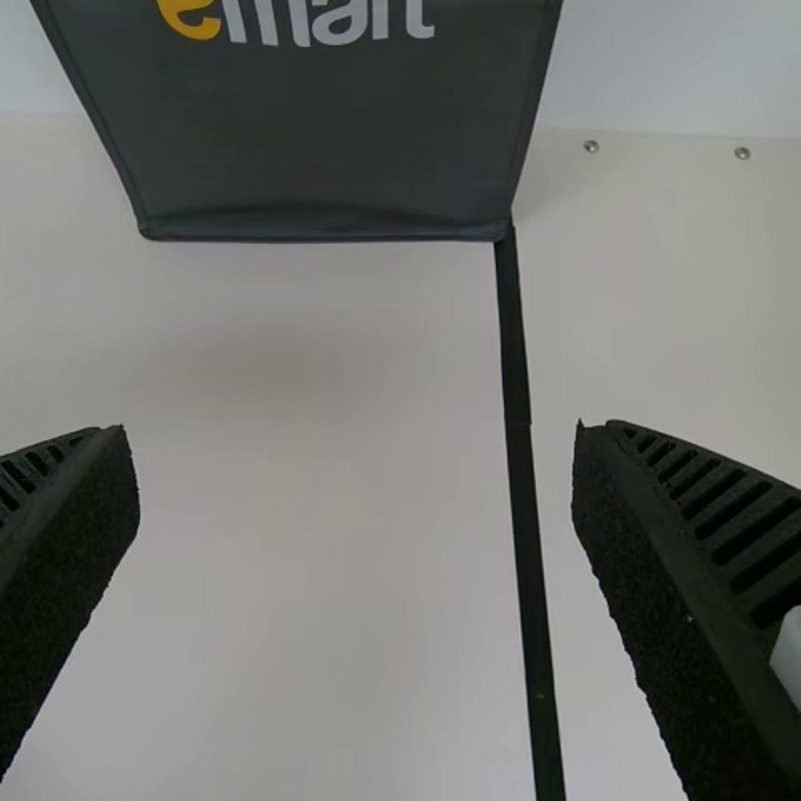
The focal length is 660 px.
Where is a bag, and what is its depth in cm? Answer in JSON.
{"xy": [257, 120], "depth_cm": 41.5}
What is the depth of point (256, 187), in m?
0.475
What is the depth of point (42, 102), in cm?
57.1
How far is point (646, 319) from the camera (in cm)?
51.3
